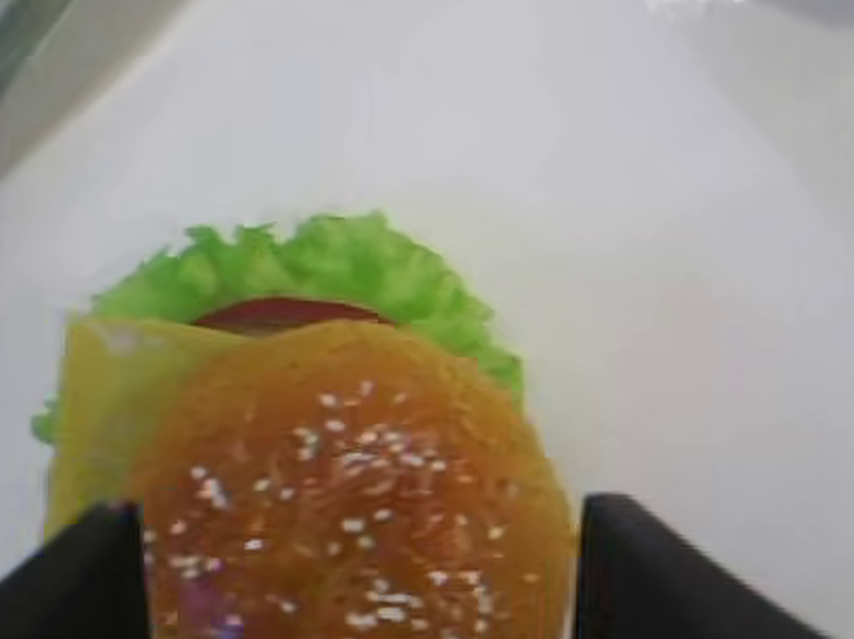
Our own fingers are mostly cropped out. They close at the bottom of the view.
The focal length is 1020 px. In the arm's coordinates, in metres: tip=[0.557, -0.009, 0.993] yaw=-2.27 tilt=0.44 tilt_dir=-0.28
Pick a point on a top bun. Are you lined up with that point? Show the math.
Top bun: pixel (360, 537)
Going straight down, the gripper lands at: (410, 544)
Gap right in the image ~ -0.009 m
Gap up in the image ~ 0.001 m
Image right, in the arm's axes = (cos(yaw), sin(yaw)) = (cos(-2.27), sin(-2.27)) = (-0.644, -0.765)
Image up, in the arm's axes = (-sin(yaw), cos(yaw)) = (0.765, -0.644)
Move = gap right * image right + gap up * image up = -0.009 * (-0.644, -0.765) + 0.001 * (0.765, -0.644) = (0.007, 0.006) m
New position = tip + move = (0.557, -0.009) + (0.007, 0.006) = (0.564, -0.003) m
Distance to move = sqrt(0.007**2 + 0.006**2) = 0.009 m
Lined up (within 0.02 m)? 0.009 < 0.02, so yes
